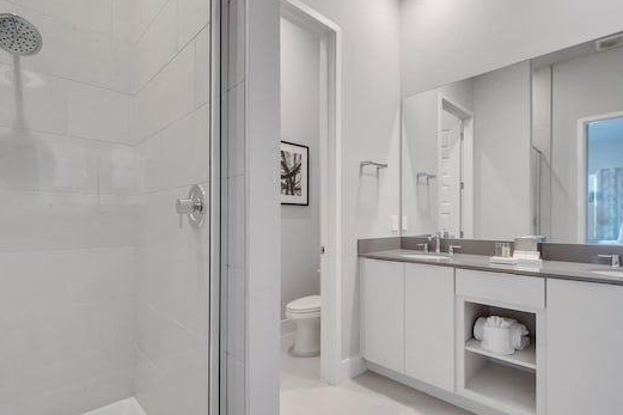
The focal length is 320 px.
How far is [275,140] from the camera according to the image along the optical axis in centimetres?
92

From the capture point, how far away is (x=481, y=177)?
84.8 inches

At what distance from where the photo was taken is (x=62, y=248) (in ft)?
5.12

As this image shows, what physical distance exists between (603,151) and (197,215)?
79.8 inches

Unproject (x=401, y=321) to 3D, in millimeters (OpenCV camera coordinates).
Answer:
(572, 719, 1936)

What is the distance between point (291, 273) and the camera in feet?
9.91

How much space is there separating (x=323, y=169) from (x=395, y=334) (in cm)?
117

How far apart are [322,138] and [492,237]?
4.32ft

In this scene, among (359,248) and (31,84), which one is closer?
(31,84)

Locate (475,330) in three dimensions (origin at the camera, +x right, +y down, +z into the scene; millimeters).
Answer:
(938, 703, 1709)

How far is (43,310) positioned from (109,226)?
0.44 m

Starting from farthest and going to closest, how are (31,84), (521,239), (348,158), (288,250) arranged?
(288,250), (348,158), (521,239), (31,84)

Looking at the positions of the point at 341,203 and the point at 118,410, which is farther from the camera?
the point at 341,203

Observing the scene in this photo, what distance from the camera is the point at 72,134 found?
1.59 meters

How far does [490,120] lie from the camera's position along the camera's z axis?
2101mm

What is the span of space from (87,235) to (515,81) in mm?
2577

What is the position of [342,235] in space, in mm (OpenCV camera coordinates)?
(219, 189, 2125)

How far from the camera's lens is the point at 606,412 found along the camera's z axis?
115 centimetres

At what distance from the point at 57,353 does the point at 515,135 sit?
275 cm

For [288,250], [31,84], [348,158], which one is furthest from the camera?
[288,250]

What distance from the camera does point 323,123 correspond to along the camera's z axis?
215 centimetres

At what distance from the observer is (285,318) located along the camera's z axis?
2.91m

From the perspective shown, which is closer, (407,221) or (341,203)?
(341,203)
